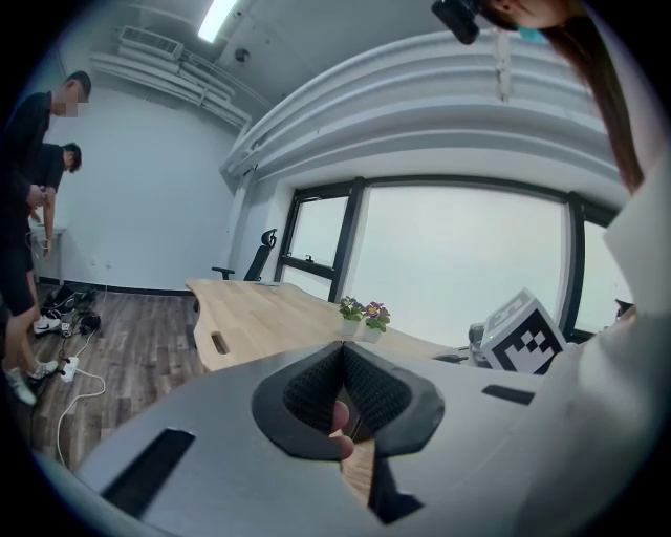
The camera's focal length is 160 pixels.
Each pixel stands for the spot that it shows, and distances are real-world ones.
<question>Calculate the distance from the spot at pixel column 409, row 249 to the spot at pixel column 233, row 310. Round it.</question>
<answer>112 centimetres.</answer>
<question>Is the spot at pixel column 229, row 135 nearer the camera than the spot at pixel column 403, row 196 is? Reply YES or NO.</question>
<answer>NO.</answer>
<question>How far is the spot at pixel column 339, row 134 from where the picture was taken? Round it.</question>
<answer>105 centimetres.</answer>
